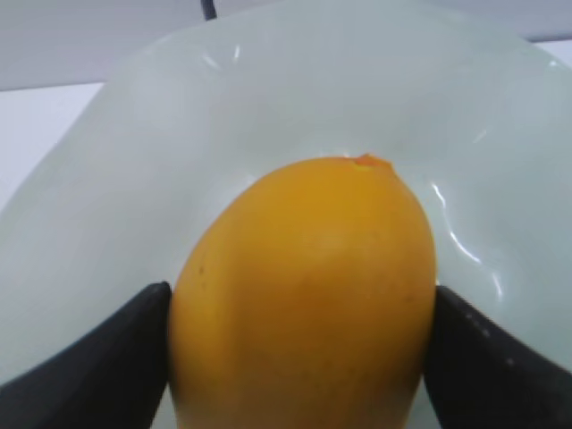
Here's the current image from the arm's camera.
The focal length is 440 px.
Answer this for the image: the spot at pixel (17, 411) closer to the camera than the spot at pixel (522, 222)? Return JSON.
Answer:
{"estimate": true}
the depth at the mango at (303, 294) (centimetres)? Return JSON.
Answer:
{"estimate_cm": 8.3}
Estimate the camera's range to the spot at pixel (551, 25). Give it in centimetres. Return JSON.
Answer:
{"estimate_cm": 18.4}
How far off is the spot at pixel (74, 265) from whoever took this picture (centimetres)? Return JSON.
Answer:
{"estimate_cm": 13.5}
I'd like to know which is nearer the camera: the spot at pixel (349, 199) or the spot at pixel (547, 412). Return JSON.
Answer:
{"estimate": "spot at pixel (547, 412)"}
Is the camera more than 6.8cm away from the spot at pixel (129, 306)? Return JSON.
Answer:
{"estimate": true}
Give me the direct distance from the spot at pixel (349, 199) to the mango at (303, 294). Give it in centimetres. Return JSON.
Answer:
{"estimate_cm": 2.2}
